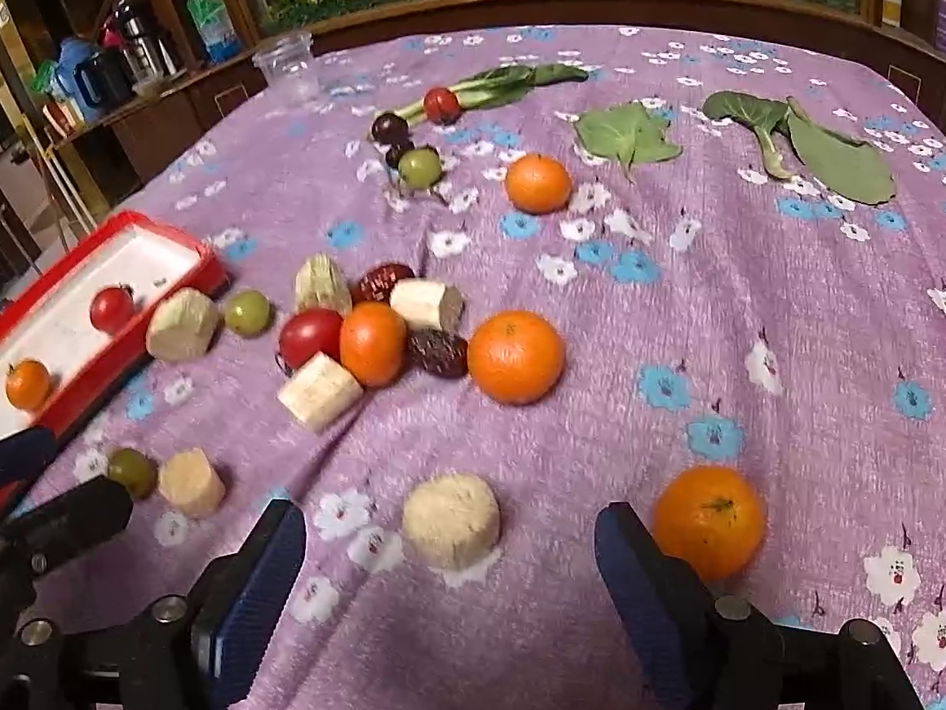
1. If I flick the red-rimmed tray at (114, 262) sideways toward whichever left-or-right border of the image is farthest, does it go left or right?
Right.
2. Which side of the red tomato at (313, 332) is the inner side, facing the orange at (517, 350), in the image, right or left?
Right.
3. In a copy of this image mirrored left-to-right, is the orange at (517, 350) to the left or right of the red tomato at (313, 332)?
Left.
